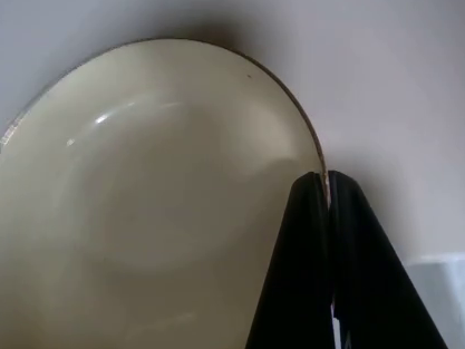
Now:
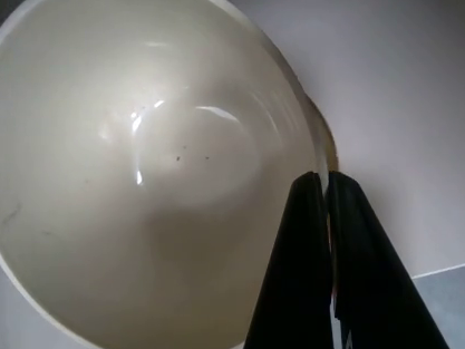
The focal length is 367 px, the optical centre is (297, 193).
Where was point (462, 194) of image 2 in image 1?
out of view
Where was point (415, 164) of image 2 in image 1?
[455, 121]
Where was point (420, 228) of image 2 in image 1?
[450, 199]
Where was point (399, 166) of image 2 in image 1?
[436, 121]
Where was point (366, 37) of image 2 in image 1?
out of view
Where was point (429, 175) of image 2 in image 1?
out of view
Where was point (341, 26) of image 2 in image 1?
out of view
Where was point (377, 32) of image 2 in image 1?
out of view
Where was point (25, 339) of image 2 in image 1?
out of view
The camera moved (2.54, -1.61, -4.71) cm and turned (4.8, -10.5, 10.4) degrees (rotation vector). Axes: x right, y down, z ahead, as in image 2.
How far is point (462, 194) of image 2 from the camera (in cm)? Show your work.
Match in image 1: out of view, so can't triangulate
Depth ~ 17.2 cm
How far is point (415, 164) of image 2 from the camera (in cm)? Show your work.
Match in image 1: (455, 121)
Lens distortion: small
With the camera's turn undone = (455, 121) rotated by (-4.8, 10.5, -10.4) degrees = (524, 111)
Shift in x = 524 - 415 = 109 px
Pixels from centre = 524 - 297 = 227 px
Depth = (focal length * move right - pixels from centre * move ahead) / shift = (367 * 2.54 - 227 * (-4.71)) / 109 = (932.18 - (-1069.17)) / 109 = 2001.35 / 109 = 18.4 cm
